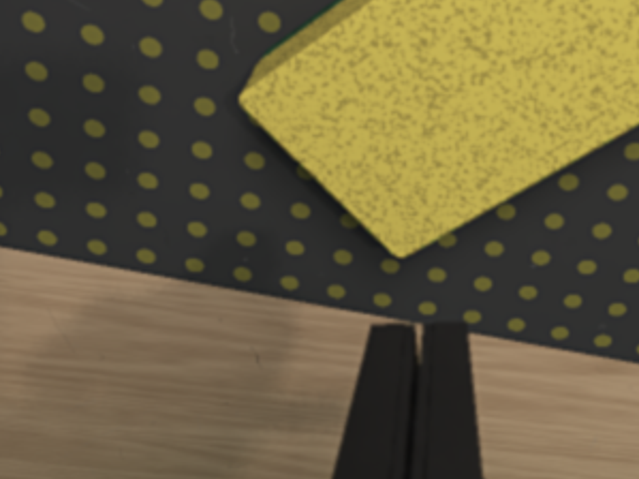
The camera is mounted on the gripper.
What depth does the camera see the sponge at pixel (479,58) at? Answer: 20.2 cm
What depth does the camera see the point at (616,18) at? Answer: 18.6 cm
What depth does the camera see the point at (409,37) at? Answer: 20.2 cm
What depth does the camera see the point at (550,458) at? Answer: 35.6 cm
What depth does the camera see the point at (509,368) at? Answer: 32.4 cm
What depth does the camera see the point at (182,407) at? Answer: 37.1 cm
